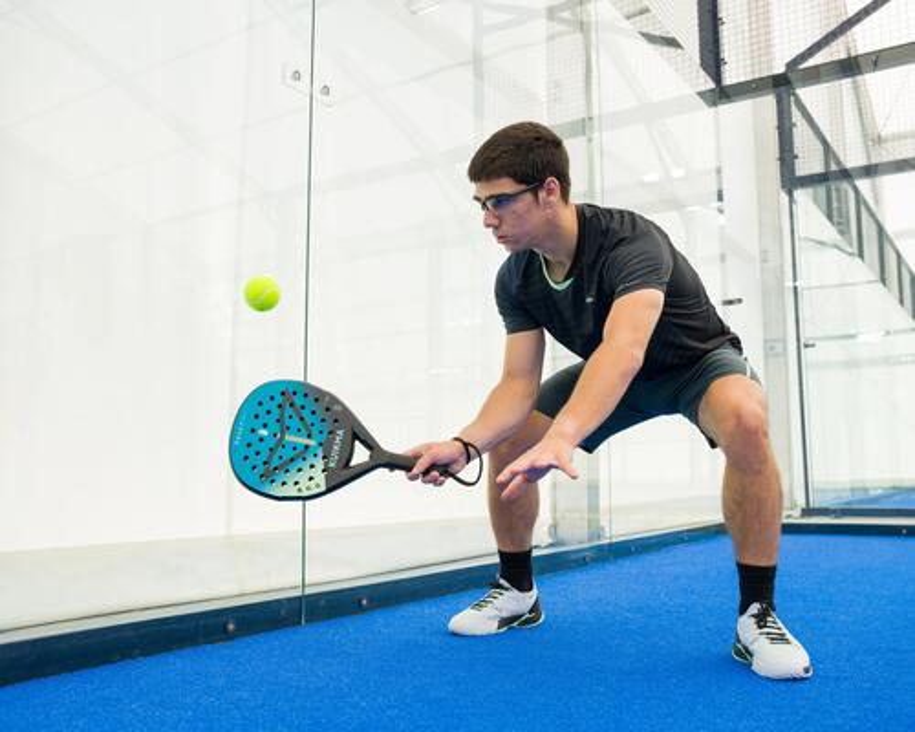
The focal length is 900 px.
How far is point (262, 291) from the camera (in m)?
2.025
